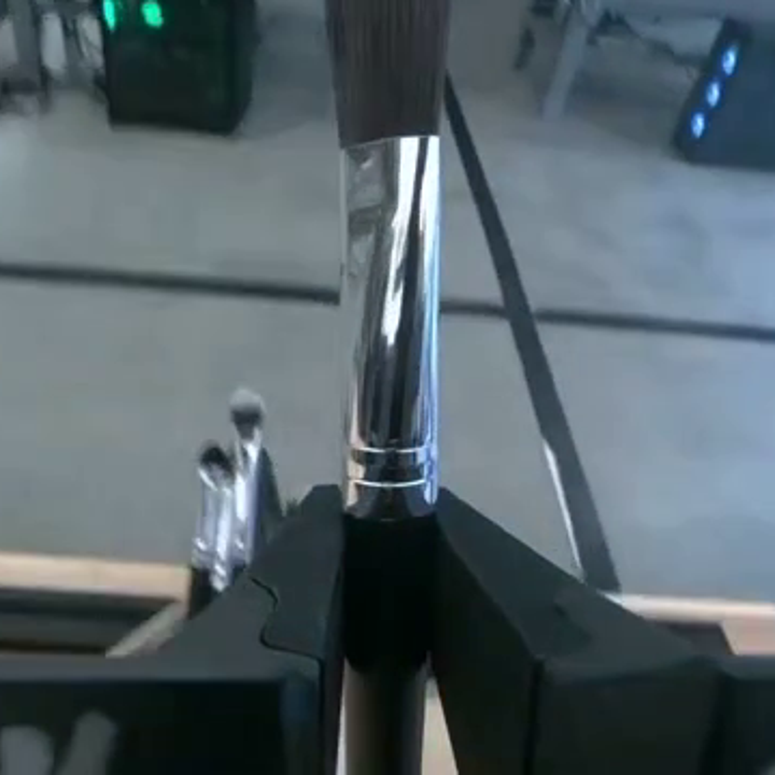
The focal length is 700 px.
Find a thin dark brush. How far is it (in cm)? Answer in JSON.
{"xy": [386, 33], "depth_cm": 7.7}
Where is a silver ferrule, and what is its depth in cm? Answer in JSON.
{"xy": [390, 168], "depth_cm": 8.2}
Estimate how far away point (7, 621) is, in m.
0.269
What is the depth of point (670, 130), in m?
2.938
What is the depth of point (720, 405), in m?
1.731
